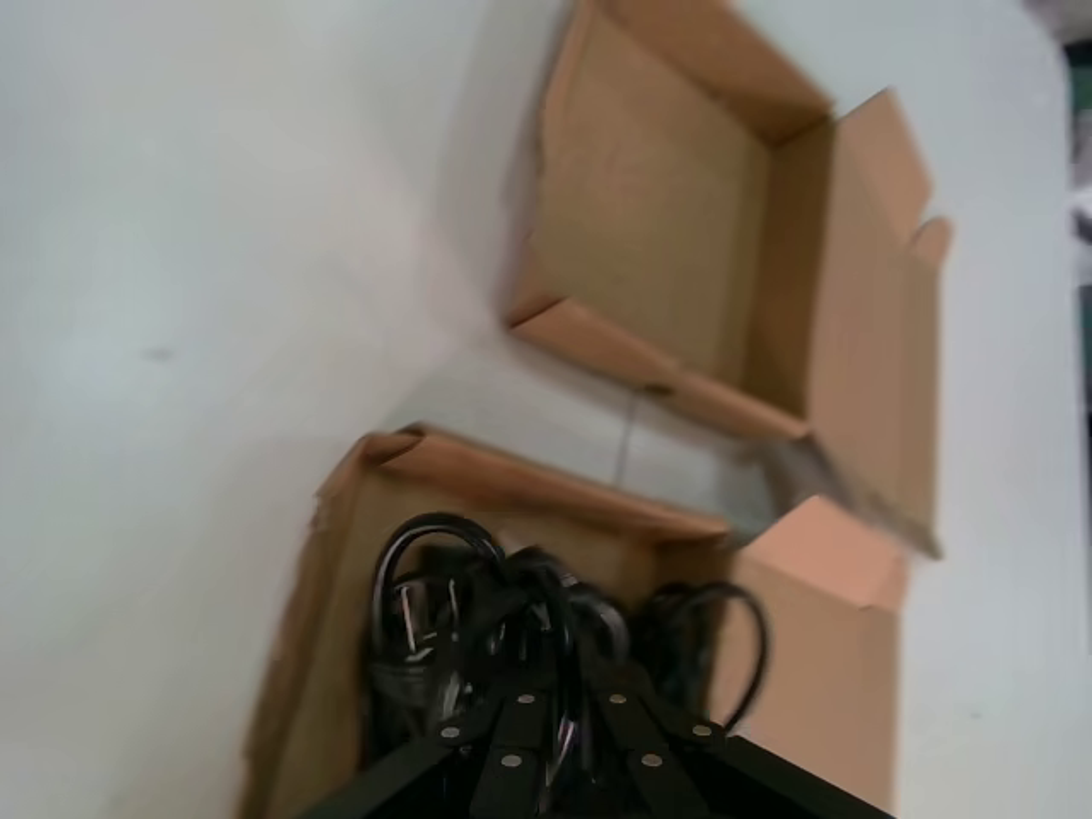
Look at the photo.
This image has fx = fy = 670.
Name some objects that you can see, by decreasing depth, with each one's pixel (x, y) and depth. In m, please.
1. open brown cardboard box: [708, 239], 0.440 m
2. open brown cardboard box: [831, 587], 0.404 m

